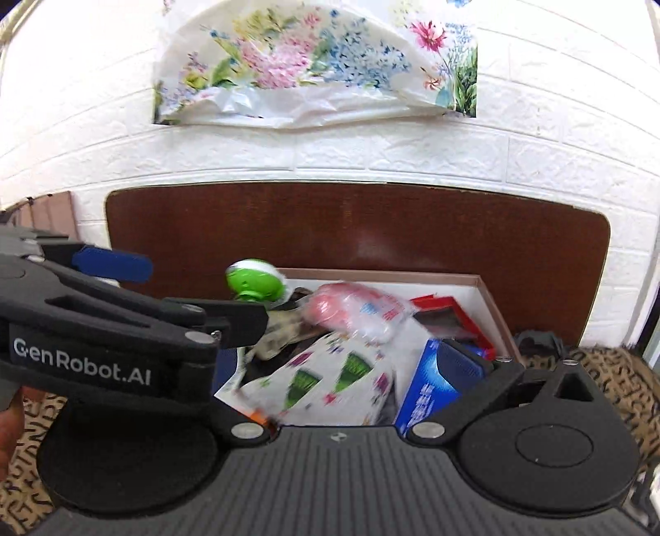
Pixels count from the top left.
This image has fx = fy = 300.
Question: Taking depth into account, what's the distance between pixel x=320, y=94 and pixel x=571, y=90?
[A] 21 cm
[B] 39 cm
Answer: B

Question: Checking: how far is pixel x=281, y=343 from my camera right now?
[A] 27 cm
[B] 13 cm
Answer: A

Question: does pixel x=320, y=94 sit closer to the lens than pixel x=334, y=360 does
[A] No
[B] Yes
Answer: A

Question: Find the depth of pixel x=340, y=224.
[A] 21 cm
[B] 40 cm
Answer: B

